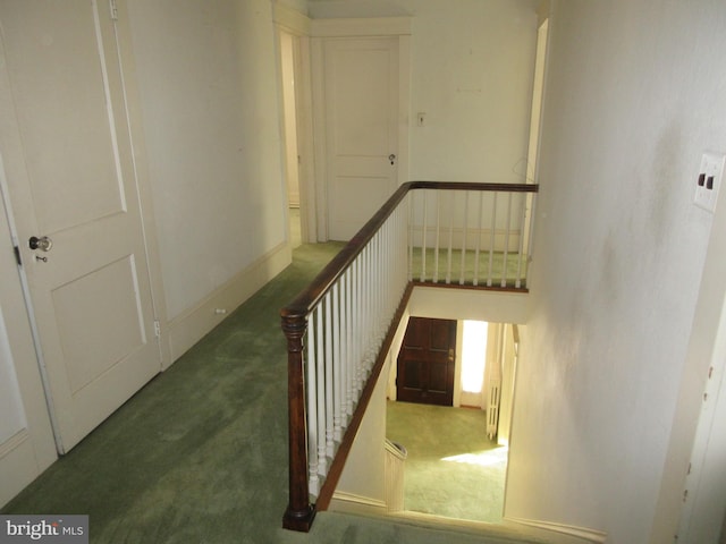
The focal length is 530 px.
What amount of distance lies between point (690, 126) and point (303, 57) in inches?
173

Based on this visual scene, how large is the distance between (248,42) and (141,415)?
278cm

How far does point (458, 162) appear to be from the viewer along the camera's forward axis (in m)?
5.32

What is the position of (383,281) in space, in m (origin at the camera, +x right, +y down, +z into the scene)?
(0.13, 0.06, 3.35)

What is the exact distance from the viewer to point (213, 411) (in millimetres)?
2631

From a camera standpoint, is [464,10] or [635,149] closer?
[635,149]

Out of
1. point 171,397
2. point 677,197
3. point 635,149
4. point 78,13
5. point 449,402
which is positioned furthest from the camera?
point 449,402

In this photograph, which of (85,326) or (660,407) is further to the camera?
(85,326)

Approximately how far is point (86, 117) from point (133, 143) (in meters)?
0.32

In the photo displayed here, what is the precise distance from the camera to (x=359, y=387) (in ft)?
8.89

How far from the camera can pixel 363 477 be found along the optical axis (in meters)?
2.94

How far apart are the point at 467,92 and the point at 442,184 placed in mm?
1432

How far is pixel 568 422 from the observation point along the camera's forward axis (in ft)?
8.78

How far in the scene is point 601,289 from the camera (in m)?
2.23

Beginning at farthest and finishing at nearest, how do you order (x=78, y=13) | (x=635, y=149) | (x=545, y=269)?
(x=545, y=269) → (x=78, y=13) → (x=635, y=149)

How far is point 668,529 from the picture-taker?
145 centimetres

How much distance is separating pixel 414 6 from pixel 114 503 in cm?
474

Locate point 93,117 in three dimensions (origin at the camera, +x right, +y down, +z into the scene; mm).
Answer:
(-1221, -702, 2398)

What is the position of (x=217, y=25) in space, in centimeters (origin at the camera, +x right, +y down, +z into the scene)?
(-96, -162, 348)

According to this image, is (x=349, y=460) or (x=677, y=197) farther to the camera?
(x=349, y=460)

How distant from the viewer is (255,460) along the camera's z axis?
2283 mm

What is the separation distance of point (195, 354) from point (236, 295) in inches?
29.4

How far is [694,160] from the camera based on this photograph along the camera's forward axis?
1422 mm
